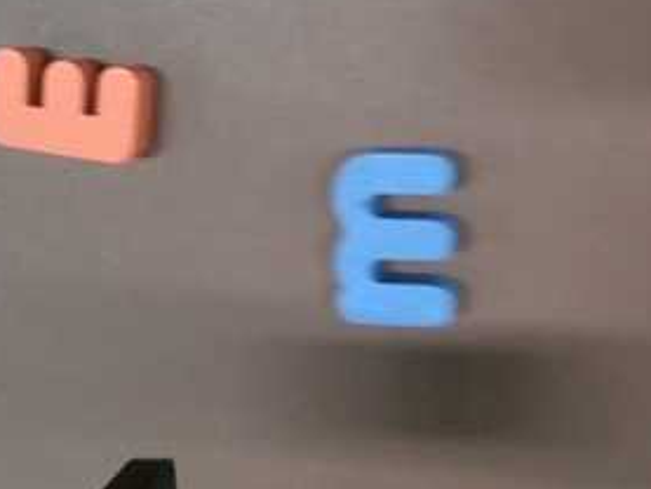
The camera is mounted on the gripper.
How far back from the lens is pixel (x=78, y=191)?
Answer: 21.1 centimeters
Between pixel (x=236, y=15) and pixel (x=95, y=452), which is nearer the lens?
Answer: pixel (x=236, y=15)
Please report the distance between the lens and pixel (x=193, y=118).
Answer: 20.0 centimeters
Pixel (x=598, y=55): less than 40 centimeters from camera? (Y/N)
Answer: Y
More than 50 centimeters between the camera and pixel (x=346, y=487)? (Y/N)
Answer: N
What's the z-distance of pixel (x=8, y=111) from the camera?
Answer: 20.2 centimeters
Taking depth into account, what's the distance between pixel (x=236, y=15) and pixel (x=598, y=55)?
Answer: 7.5 centimeters
